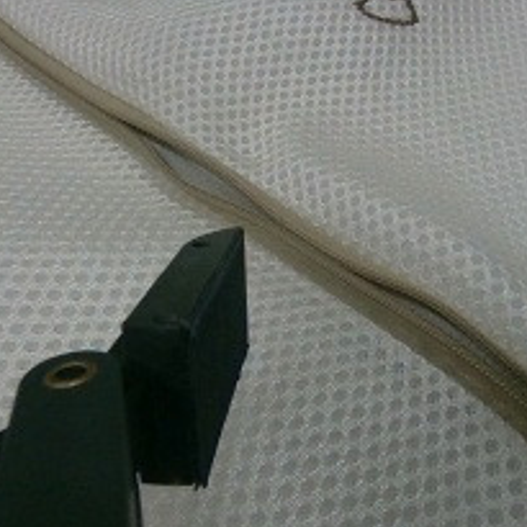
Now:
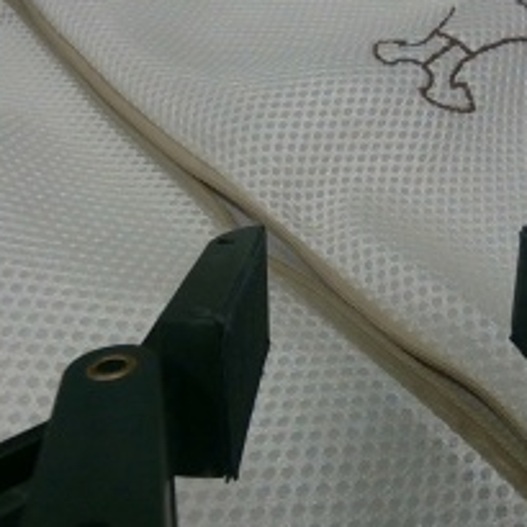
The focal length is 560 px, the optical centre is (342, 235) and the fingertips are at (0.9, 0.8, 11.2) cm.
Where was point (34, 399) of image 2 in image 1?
out of view
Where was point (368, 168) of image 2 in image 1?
[307, 91]
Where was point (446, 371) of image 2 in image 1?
[416, 297]
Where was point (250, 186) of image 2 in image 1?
[179, 122]
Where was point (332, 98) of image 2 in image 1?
[261, 20]
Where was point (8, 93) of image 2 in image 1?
out of view
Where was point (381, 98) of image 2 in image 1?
[314, 16]
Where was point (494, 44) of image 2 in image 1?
out of view
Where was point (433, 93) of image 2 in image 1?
[370, 6]
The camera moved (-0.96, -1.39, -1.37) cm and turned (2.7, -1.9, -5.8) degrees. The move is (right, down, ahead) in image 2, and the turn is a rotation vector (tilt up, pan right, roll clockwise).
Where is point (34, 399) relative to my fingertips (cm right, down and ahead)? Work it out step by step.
In image 1: out of view, so can't triangulate
Depth by eye ≈ 12.8 cm
Right of the camera = (x - centre x) · depth / focal length = (34 - 342) · 12.8 / 560 = -7.0 cm
Down from the camera = (y - centre y) · depth / focal length = (399 - 235) · 12.8 / 560 = 3.7 cm
From the fingertips = (right, down, depth) - fingertips = (-7.0, 3.7, 12.8) - (0.9, 0.8, 11.2) = (-7.9, 2.9, 1.6) cm
Between the fingers? no
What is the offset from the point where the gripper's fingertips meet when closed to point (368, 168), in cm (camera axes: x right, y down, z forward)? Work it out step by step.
In image 1: (307, 91)
Lens distortion: small
Without the rotation = (307, 91) rotated by (-2.7, 1.9, 5.8) degrees = (339, 117)
Parallax in y = 117 - 168 = -51 px
Pixels from centre = 117 - 235 = -118 px
Depth = (focal length · move down - pixels from centre · move ahead) / parallax = (560 · (-1.39) - (-118) · (-1.37)) / (-51) = (-778.4 - 161.66) / (-51) = -940.06 / (-51) = 18.4 cm
Right of the camera = (x - centre x) · depth / focal length = (368 - 342) · 18.4 / 560 = 0.9 cm
Down from the camera = (y - centre y) · depth / focal length = (168 - 235) · 18.4 / 560 = -2.2 cm
From the fingertips = (right, down, depth) - fingertips = (0.9, -2.2, 18.4) - (0.9, 0.8, 11.2) = (0.0, -3.0, 7.2) cm
Between the fingers? no
